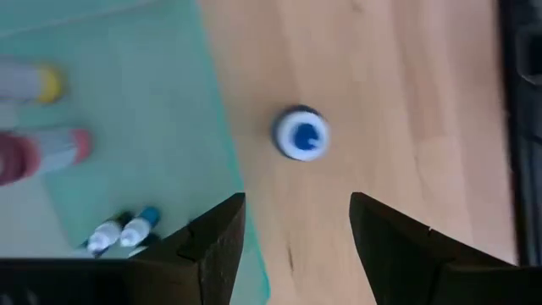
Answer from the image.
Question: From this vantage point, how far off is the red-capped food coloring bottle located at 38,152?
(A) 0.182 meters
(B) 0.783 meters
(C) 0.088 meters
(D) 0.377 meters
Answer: A

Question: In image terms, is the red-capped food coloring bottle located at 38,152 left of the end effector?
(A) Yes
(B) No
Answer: A

